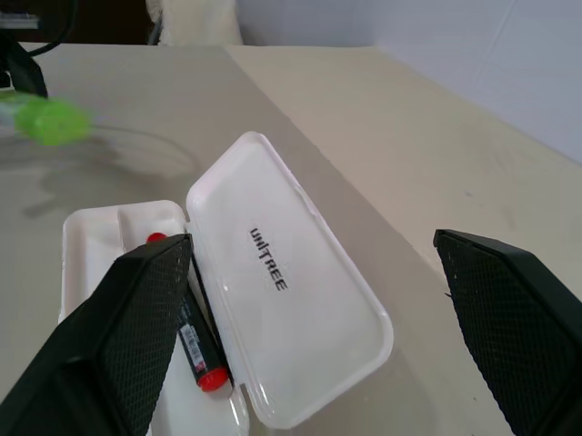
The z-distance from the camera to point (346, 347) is 0.178 m.
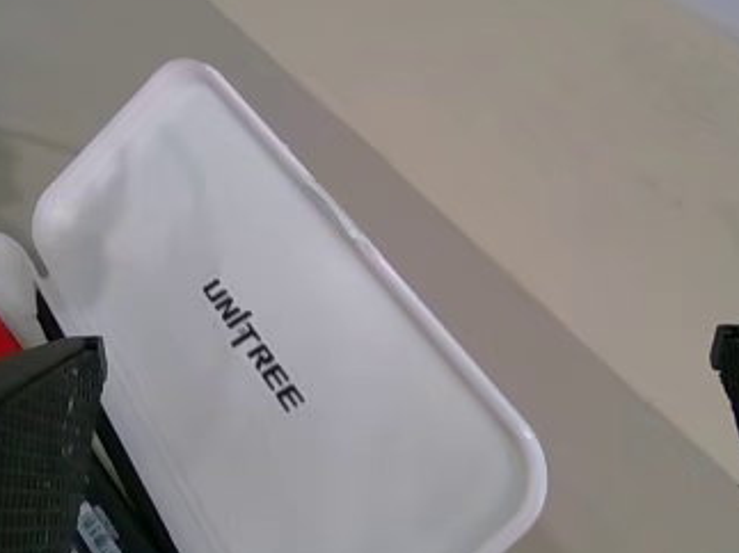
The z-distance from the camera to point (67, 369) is 0.090 m.
